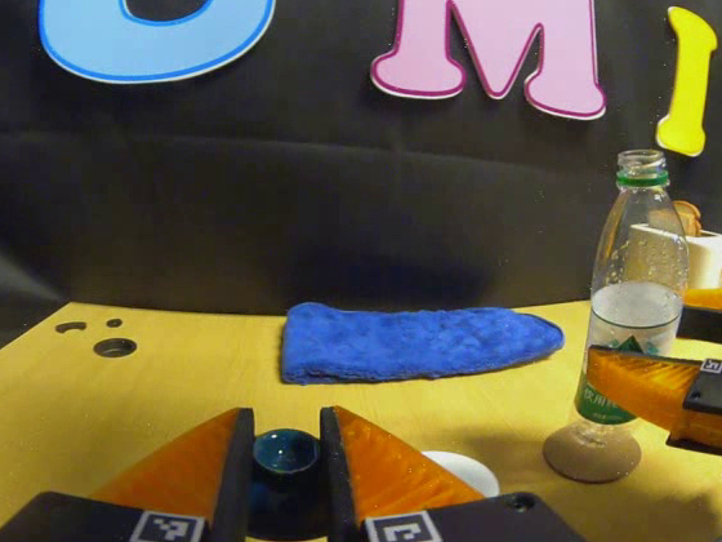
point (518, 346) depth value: 46 centimeters
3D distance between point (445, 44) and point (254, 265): 39 centimeters
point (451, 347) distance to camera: 48 centimeters
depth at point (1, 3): 23 centimeters
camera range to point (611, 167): 53 centimeters
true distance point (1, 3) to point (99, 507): 56 centimeters
